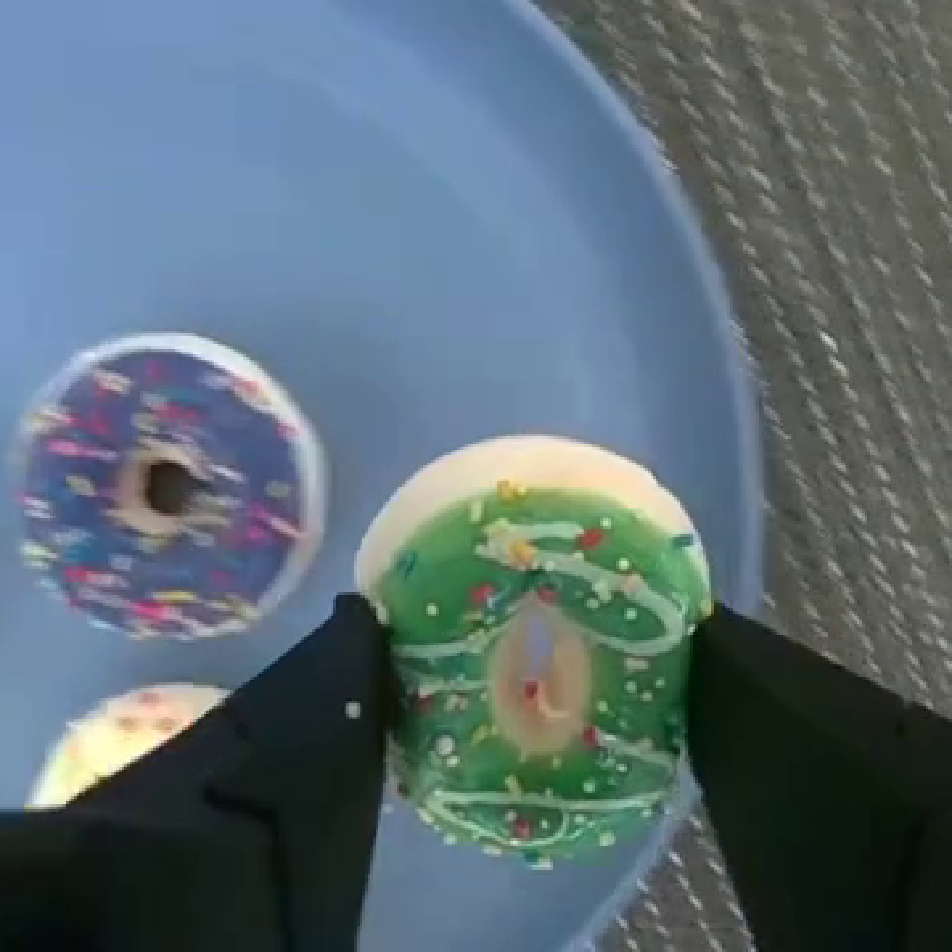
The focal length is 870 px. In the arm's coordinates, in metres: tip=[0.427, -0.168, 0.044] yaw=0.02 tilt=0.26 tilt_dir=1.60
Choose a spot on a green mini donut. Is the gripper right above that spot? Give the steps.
Green mini donut: pixel (538, 649)
Going straight down, the gripper lands at: (537, 635)
Error right in the picture ≈ -0.002 m
Error up in the picture ≈ 0.002 m
Picture right, in the arm's axes = (cos(yaw), sin(yaw)) = (cos(0.02), sin(0.02)) = (1.000, 0.020)
Picture up, in the arm's axes = (-sin(yaw), cos(yaw)) = (-0.020, 1.000)
Move = error right × picture right + error up × picture up = -0.002 × (1.000, 0.020) + 0.002 × (-0.020, 1.000) = (-0.002, 0.002) m
Goal = tip + move = (0.427, -0.168) + (-0.002, 0.002) = (0.425, -0.166) m
Distance to move = √((-0.002)² + 0.002²) = 0.003 m
Lined up (within 0.02 m)? 0.003 < 0.02, so yes
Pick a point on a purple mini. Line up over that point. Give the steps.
Purple mini: pixel (165, 490)
Going straight down, the gripper lands at: (537, 635)
Error right in the picture ≈ -0.054 m
Error up in the picture ≈ 0.016 m
Picture right, in the arm's axes = (cos(yaw), sin(yaw)) = (cos(0.02), sin(0.02)) = (1.000, 0.020)
Picture up, in the arm's axes = (-sin(yaw), cos(yaw)) = (-0.020, 1.000)
Move = error right × picture right + error up × picture up = -0.054 × (1.000, 0.020) + 0.016 × (-0.020, 1.000) = (-0.054, 0.015) m
Goal = tip + move = (0.427, -0.168) + (-0.054, 0.015) = (0.373, -0.153) m
Distance to move = √((-0.054)² + 0.015²) = 0.056 m
Lined up before the move (within 0.02 m)? 0.056 ≥ 0.02, so no
